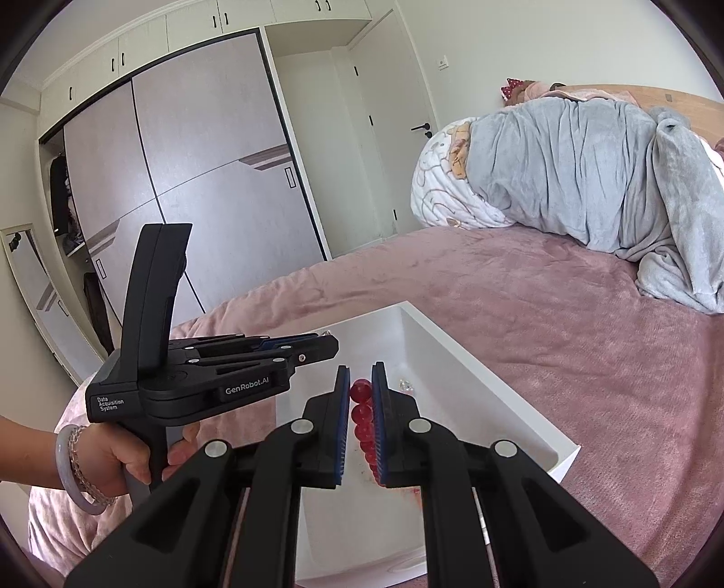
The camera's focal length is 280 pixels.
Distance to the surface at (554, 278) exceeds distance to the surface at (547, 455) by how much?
around 34.6 cm
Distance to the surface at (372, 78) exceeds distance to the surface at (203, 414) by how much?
around 172.6 cm
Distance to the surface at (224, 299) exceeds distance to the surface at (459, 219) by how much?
around 86.9 cm
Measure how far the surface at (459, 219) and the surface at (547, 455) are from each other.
around 79.9 cm
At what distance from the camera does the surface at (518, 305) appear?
around 43.8 cm
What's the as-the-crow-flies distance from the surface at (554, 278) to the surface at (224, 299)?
around 178.0 cm
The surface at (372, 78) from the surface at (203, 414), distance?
around 262.5 cm
